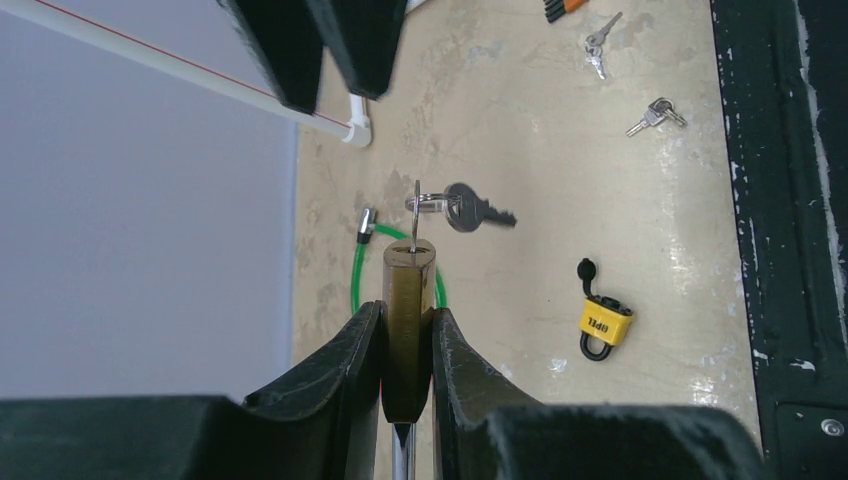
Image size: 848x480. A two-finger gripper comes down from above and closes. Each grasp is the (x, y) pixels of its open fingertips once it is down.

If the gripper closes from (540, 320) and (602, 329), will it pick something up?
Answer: No

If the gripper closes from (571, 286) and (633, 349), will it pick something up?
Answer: Yes

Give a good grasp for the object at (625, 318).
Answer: [[577, 307], [646, 311]]

